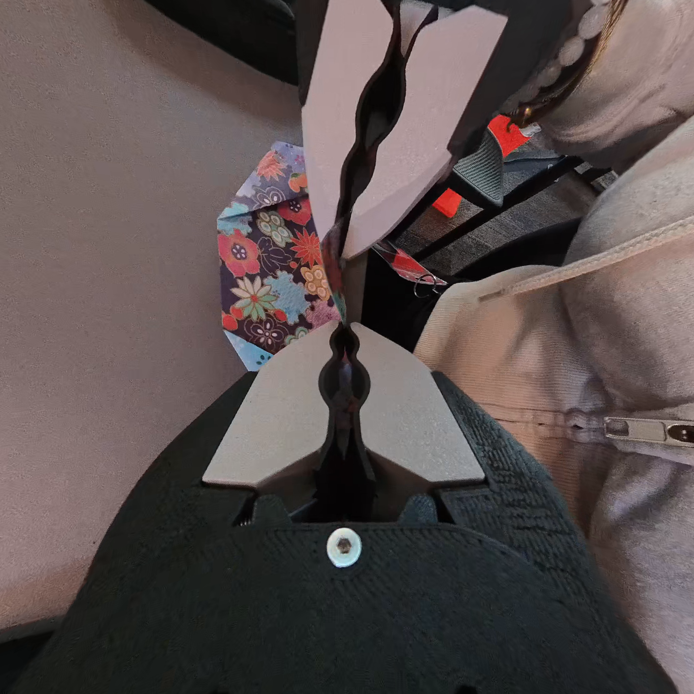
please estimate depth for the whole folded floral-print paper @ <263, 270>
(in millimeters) 134 mm
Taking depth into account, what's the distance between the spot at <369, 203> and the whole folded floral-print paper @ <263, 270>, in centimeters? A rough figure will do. 6 cm
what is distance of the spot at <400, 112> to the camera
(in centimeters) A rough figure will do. 11 cm
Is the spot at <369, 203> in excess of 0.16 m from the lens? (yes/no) no
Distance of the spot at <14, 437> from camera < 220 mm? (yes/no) yes
